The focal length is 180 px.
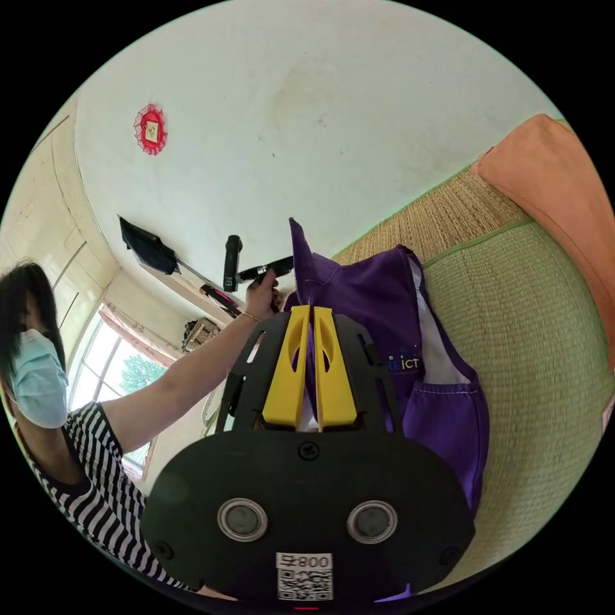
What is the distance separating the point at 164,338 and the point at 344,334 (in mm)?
3430

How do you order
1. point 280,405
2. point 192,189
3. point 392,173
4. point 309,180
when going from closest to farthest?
1. point 280,405
2. point 392,173
3. point 309,180
4. point 192,189

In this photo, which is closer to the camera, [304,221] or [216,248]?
[304,221]

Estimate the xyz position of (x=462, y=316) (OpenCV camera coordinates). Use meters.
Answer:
(0.184, 0.005, 0.171)

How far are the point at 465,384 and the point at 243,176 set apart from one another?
761 millimetres

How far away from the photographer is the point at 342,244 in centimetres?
62.9

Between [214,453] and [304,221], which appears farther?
[304,221]

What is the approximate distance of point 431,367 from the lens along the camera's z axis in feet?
0.58

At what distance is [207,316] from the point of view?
2.20m

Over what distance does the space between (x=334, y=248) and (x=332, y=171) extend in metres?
0.29

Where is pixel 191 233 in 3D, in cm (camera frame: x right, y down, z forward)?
(-68.4, -45.1, 84.5)

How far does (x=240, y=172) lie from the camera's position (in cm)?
48.3

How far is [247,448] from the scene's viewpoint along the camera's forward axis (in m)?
0.04

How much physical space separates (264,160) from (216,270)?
845mm

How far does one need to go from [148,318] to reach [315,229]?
334.1cm

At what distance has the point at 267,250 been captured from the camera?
0.79 meters

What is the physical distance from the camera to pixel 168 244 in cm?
101.5

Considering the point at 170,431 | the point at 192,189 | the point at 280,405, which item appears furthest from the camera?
the point at 170,431

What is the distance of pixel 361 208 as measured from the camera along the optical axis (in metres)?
0.48

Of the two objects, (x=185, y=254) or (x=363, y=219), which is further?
(x=185, y=254)

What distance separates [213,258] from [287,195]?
707 millimetres

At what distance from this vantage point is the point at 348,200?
18.81 inches

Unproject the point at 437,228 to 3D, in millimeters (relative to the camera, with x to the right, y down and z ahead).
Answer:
(253, -166, 283)
